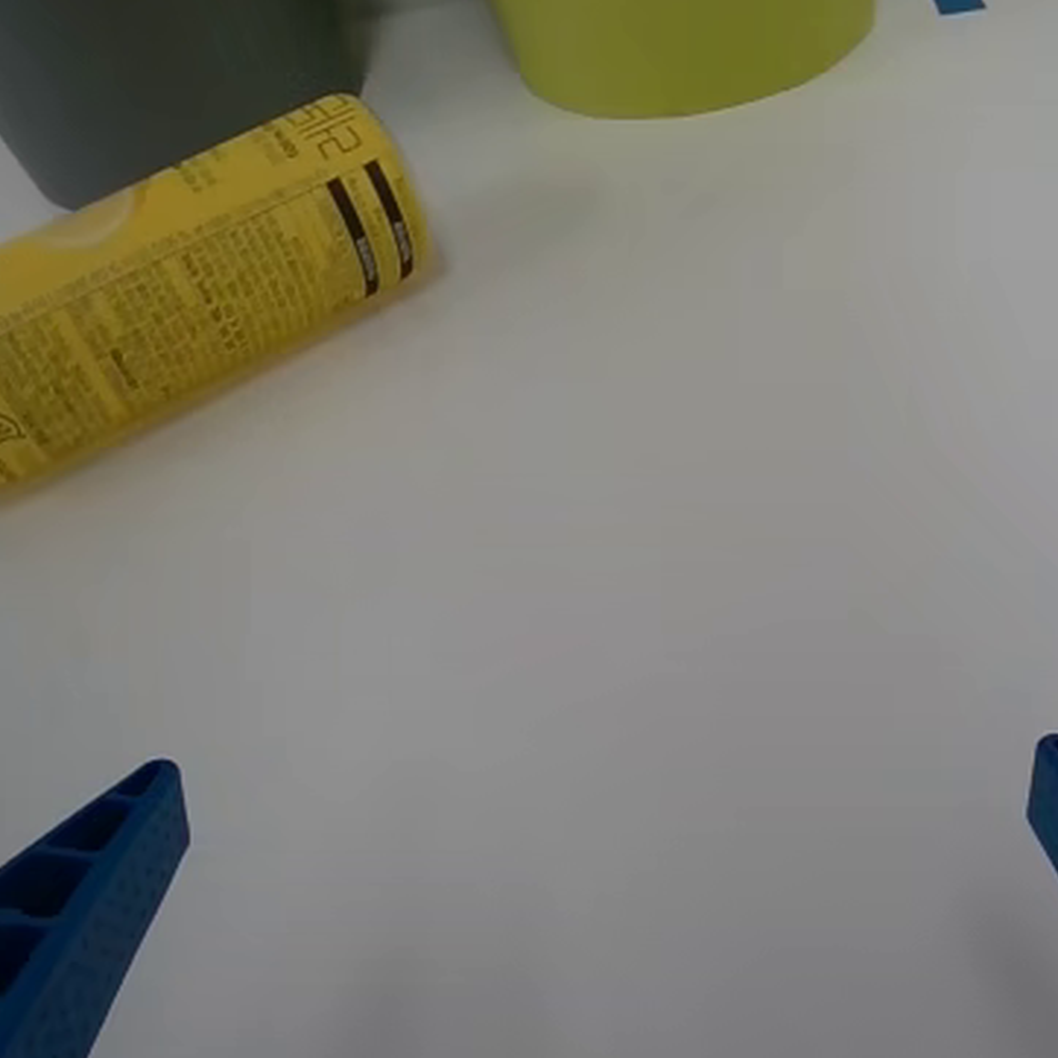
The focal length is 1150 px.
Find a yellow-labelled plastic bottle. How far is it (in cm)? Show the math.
Position in the image: (109, 320)
Edge pixels: (106, 200), (196, 397)
Apparent size = √((196 - 106)² + (397 - 200)²) = 217 px
Real size ≈ 6.4 cm
Depth = focal length × real size / apparent size = 1150 × 6.4 / 217 = 33.9 cm
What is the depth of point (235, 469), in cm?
34.0
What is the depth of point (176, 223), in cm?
33.6
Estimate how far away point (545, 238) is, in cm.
40.4
